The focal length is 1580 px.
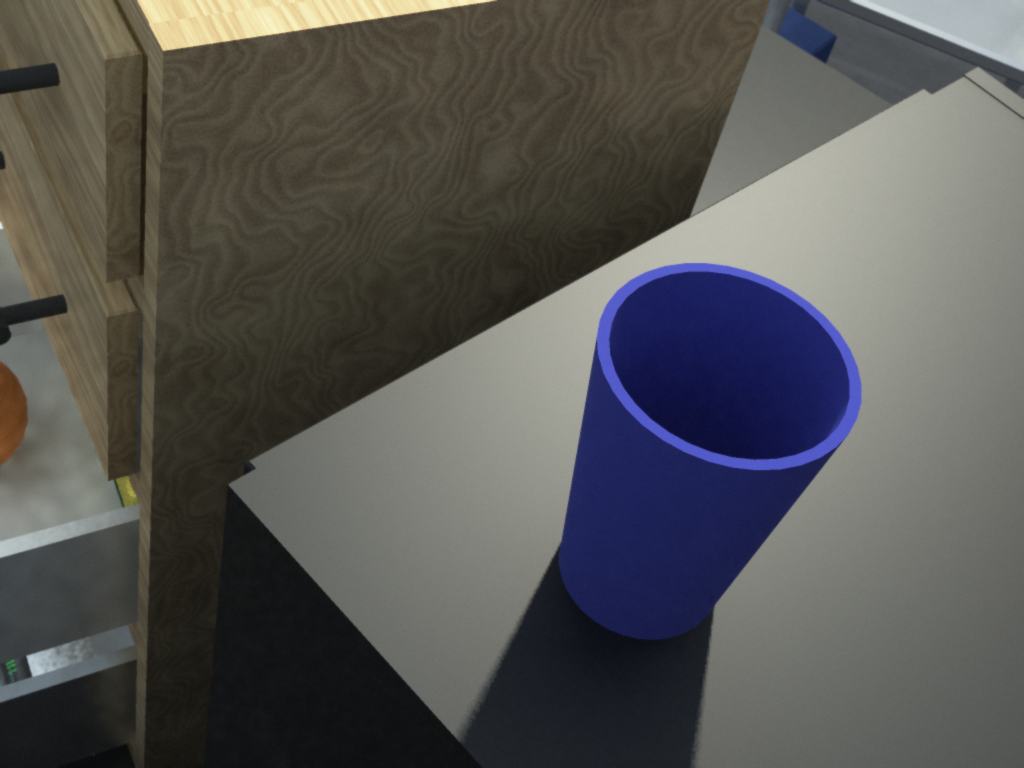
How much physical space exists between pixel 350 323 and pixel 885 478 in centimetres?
22.8

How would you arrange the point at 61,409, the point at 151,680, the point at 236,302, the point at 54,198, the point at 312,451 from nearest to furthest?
the point at 312,451 → the point at 236,302 → the point at 54,198 → the point at 151,680 → the point at 61,409

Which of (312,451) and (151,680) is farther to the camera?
(151,680)

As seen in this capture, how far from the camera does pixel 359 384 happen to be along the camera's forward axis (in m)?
0.653

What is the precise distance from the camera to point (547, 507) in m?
0.456

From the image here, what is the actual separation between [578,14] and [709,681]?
243 millimetres

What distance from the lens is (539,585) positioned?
0.438 metres

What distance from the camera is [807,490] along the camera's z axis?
479 mm

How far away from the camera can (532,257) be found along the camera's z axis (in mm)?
642

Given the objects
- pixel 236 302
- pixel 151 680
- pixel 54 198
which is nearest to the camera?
pixel 236 302

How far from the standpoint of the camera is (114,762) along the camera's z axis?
0.848m

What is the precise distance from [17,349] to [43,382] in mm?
27

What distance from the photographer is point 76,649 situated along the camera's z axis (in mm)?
869

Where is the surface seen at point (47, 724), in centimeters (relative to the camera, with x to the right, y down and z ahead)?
(-23.2, 17.0, 78.8)

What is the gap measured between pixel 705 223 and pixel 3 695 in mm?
425

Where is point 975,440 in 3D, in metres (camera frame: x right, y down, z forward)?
(0.149, 0.018, 0.506)

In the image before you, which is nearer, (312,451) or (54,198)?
(312,451)

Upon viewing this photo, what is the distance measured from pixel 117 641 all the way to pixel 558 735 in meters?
0.524

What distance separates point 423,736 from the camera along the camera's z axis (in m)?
0.416

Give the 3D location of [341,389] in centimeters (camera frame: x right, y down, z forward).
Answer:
(-7.0, 0.2, 65.0)

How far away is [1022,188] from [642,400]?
0.802ft

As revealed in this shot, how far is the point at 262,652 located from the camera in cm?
47.6

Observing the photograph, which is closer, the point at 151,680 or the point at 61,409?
the point at 151,680
